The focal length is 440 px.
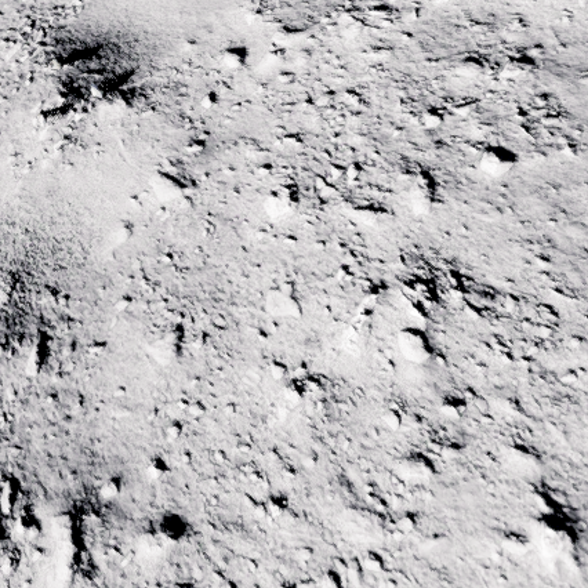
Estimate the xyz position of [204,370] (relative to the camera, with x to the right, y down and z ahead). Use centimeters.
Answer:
(-20, 17, 104)

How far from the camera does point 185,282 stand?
3.79ft

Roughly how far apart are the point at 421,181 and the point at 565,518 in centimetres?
75

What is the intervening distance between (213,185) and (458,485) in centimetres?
96

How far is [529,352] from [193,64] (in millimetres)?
1387

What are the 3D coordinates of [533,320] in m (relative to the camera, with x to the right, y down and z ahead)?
(0.49, 0.05, 0.89)

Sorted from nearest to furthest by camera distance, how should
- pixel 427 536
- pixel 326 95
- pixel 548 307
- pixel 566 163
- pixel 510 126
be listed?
1. pixel 427 536
2. pixel 548 307
3. pixel 566 163
4. pixel 510 126
5. pixel 326 95

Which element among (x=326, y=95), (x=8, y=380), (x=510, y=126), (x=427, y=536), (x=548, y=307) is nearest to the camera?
(x=427, y=536)

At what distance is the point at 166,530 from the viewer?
0.94 meters

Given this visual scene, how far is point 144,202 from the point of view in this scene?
1.31m

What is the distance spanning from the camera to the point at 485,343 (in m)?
0.90

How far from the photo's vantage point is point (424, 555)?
2.65 ft

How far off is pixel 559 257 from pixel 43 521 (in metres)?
1.25

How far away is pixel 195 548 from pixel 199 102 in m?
1.24

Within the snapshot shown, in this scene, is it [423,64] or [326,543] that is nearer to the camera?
[326,543]

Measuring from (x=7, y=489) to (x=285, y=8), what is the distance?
1.63 m

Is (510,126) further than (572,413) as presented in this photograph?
Yes

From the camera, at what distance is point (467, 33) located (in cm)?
122

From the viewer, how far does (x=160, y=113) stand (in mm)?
1446

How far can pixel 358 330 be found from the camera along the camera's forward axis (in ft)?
3.22

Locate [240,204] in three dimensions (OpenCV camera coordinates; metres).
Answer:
(-0.14, -0.25, 1.21)

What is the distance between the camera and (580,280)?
0.90 metres

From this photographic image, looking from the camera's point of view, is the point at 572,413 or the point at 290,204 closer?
the point at 572,413
